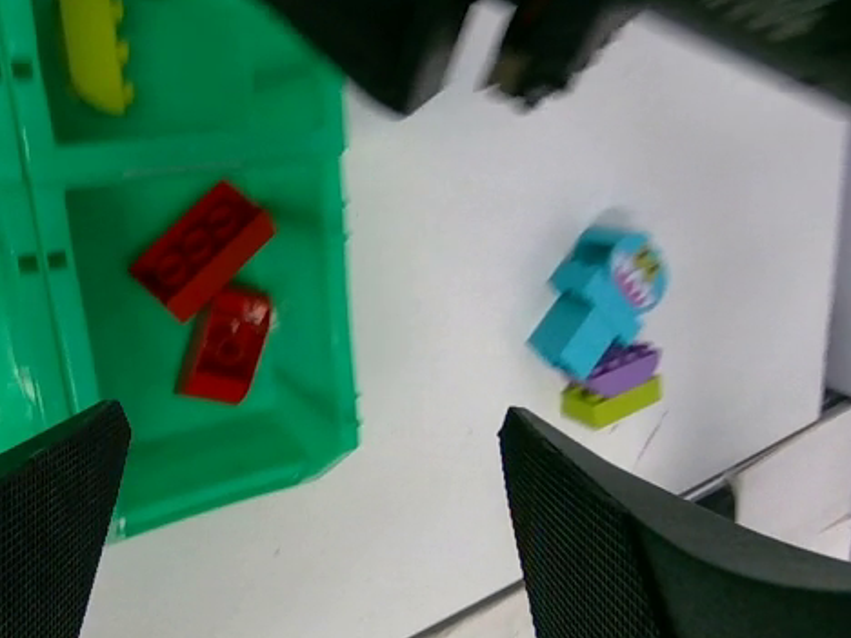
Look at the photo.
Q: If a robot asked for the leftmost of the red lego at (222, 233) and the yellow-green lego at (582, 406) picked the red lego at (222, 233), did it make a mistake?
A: no
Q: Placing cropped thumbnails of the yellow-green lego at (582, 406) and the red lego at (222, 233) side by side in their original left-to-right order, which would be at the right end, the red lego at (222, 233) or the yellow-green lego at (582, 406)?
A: the yellow-green lego
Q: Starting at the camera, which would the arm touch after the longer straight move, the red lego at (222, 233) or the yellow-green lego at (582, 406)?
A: the yellow-green lego
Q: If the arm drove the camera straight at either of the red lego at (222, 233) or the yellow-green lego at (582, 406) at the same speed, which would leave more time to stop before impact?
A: the yellow-green lego
